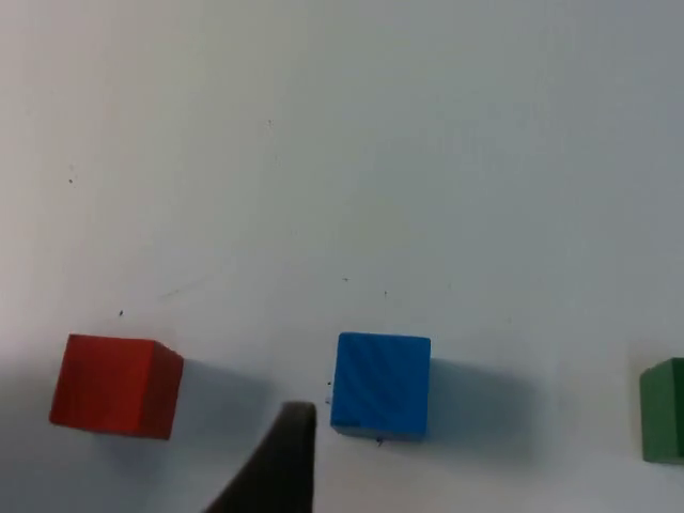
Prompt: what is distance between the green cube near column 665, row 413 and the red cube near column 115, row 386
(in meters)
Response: ~0.282 meters

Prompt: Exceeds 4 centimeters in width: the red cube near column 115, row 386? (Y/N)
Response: Y

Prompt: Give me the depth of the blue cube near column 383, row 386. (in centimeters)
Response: ~33.4 centimeters

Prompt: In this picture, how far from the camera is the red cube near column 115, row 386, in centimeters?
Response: ~34.9 centimeters

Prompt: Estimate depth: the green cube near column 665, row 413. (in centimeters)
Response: ~32.8 centimeters

